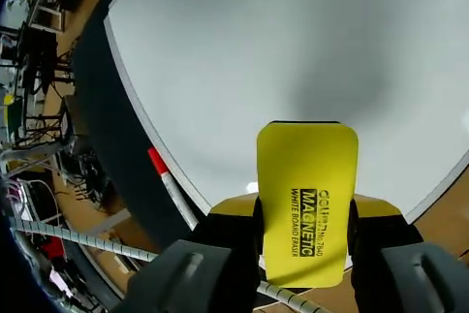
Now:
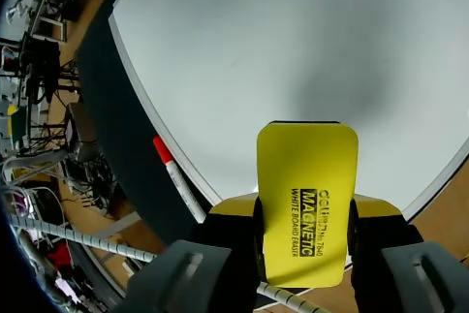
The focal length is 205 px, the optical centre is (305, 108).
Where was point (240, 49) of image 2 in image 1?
[237, 55]
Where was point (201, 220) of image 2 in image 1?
[190, 219]
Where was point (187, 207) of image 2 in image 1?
[176, 206]
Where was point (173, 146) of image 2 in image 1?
[162, 149]
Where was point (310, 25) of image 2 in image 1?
[309, 35]
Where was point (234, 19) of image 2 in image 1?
[232, 23]
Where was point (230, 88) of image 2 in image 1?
[224, 95]
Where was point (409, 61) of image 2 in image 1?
[407, 79]
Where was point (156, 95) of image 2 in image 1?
[150, 95]
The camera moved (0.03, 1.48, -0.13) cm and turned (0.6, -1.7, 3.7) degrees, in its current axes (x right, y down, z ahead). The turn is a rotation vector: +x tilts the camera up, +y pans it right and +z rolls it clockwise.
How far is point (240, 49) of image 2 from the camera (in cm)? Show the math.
Match in image 1: (237, 55)
Lens distortion: too large to triangulate
Depth: about 21.1 cm
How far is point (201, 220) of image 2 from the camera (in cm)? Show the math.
Match in image 1: (190, 219)
Lens distortion: too large to triangulate
Depth: about 20.5 cm
